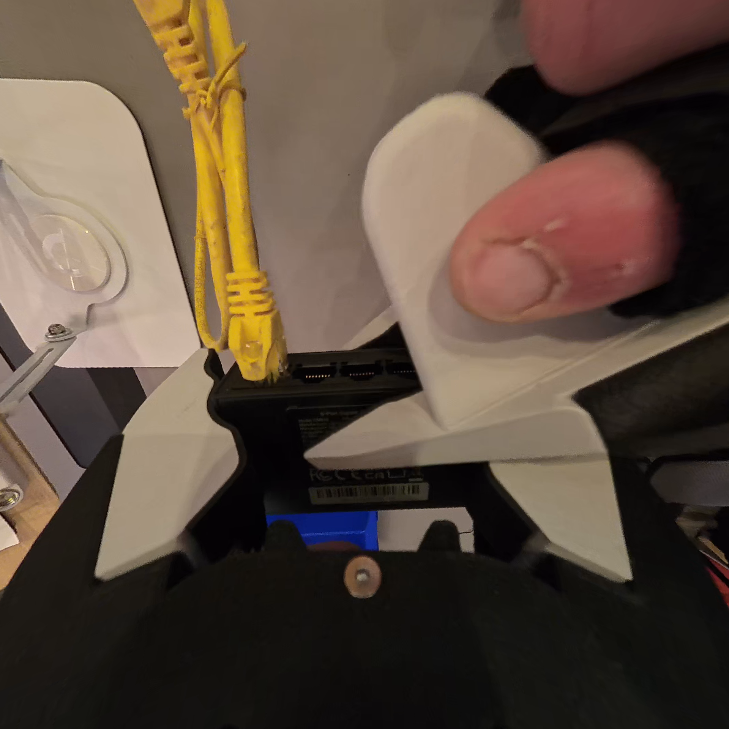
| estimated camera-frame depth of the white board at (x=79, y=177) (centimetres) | 24 |
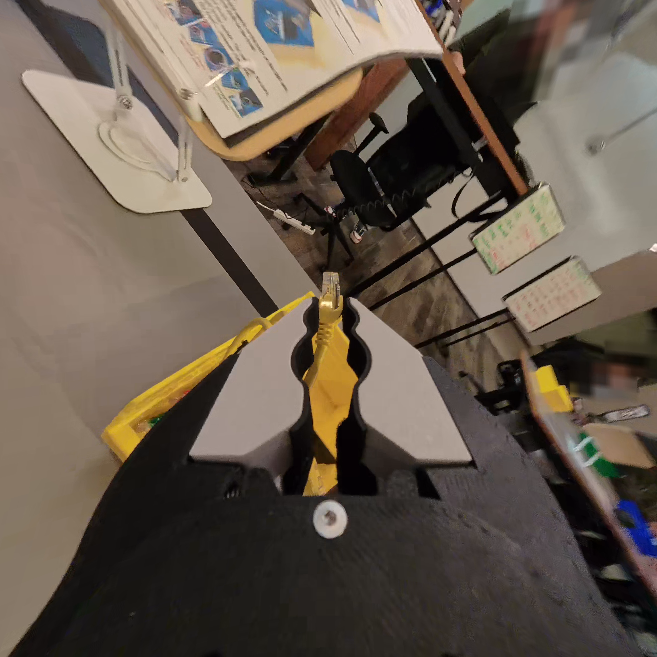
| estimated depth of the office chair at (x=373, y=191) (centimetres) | 188 |
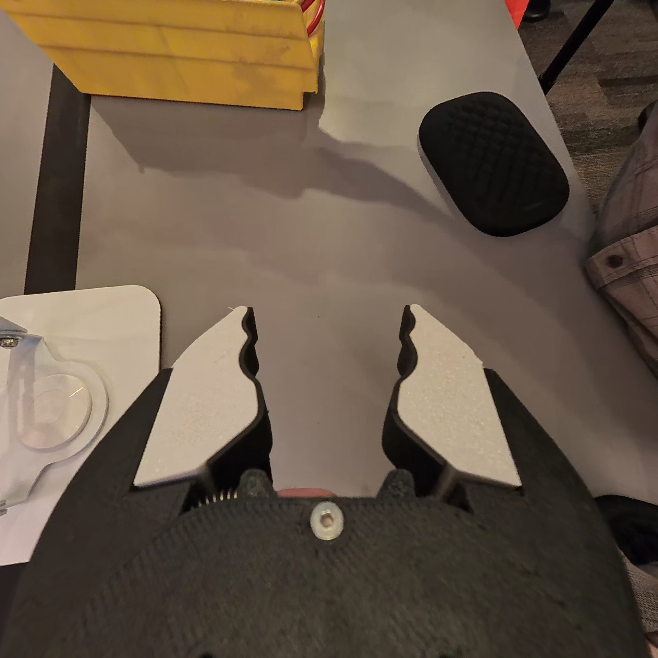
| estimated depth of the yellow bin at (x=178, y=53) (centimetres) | 28 |
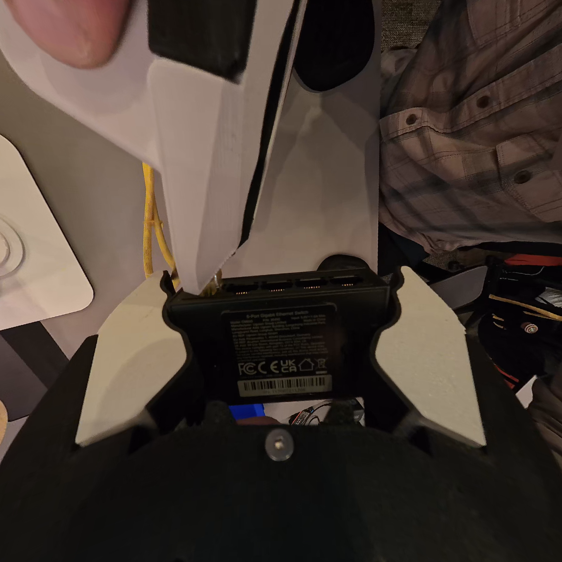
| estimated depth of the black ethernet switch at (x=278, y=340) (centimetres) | 9 |
